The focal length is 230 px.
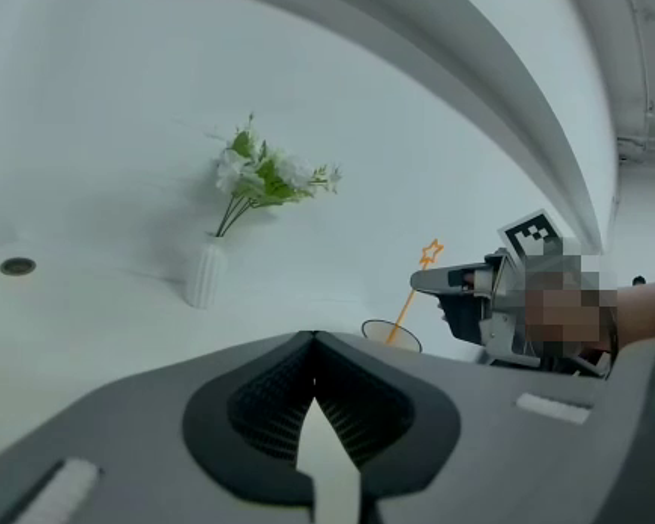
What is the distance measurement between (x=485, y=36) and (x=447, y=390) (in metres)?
0.68

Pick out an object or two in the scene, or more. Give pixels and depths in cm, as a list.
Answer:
- small white vase (206, 274): 33.4 cm

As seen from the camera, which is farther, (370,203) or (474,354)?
(474,354)

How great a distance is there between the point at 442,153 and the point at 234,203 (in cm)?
51.5

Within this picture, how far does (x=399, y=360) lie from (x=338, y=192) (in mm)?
397

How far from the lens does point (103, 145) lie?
0.24 meters

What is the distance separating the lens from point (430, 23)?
0.33 meters

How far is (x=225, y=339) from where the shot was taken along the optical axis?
309mm

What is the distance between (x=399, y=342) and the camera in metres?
0.28

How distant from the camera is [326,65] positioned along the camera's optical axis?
1.084 feet

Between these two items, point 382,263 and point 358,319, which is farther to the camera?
point 382,263

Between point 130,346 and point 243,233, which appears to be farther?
point 243,233

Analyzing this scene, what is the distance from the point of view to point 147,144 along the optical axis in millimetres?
274

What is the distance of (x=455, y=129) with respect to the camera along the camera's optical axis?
49.8cm

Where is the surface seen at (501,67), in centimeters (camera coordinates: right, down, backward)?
(47.8, -48.3, -38.3)

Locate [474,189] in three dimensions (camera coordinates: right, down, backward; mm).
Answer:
(450, -203, -605)

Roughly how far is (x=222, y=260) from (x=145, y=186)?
0.19 metres

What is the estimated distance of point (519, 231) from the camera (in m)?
0.21
